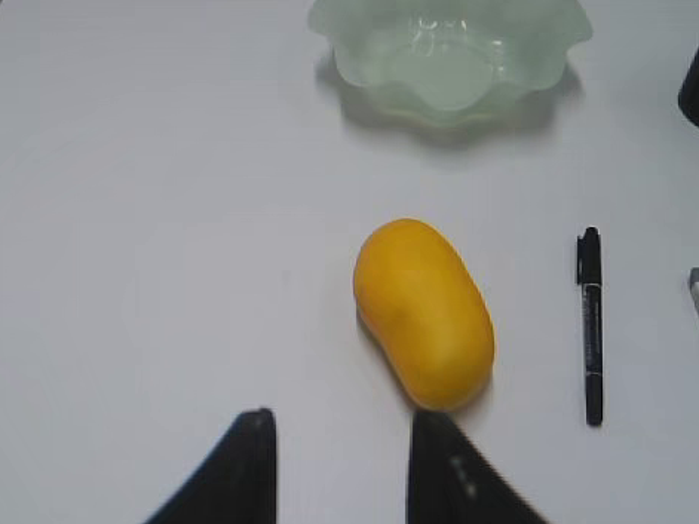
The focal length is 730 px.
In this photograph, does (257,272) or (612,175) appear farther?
(612,175)

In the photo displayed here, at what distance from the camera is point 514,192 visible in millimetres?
514

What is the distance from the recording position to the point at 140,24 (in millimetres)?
644

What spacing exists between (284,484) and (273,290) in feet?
0.417

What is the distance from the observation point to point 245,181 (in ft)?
1.686

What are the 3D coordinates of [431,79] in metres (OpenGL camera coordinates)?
(0.066, 0.147, -0.594)

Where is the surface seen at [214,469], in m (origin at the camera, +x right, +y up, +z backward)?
(-0.018, -0.027, -0.095)

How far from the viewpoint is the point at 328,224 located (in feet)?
1.603

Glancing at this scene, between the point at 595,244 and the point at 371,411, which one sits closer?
the point at 371,411

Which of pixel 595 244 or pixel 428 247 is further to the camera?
pixel 595 244

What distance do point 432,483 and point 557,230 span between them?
0.416 m

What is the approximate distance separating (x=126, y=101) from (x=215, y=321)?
0.234 metres

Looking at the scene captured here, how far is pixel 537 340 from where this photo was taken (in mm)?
430

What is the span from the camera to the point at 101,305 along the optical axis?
1.436ft

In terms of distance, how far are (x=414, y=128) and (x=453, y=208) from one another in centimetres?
8.9

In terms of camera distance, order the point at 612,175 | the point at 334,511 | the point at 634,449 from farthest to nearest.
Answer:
the point at 612,175 → the point at 634,449 → the point at 334,511

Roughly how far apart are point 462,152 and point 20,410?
0.341 m

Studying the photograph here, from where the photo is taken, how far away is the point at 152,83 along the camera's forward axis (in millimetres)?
588

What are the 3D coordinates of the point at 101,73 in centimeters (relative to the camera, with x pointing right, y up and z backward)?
(-20.3, 15.4, -59.5)

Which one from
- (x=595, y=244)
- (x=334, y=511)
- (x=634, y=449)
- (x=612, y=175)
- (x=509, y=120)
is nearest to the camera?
(x=334, y=511)

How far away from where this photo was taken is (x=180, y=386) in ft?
1.317

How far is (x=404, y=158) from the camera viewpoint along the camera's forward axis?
0.535m

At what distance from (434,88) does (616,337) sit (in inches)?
10.02
